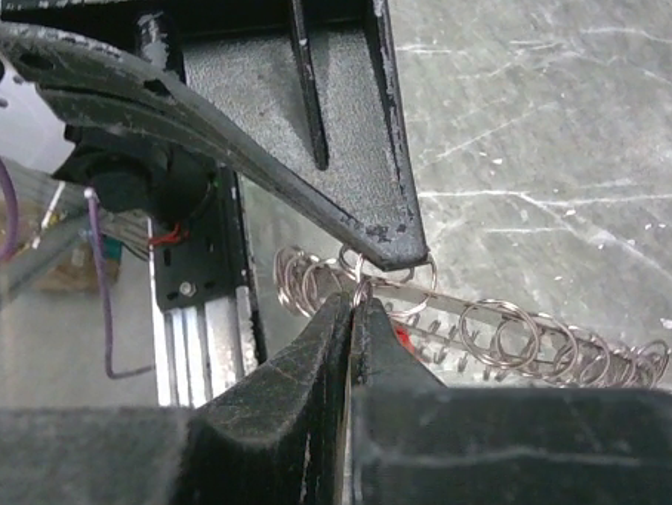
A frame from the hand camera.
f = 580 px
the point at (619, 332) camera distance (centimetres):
37.4
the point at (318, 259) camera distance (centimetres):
44.9
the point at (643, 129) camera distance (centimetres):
40.4
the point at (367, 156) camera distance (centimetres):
15.8
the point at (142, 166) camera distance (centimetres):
40.4
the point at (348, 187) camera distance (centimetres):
15.6
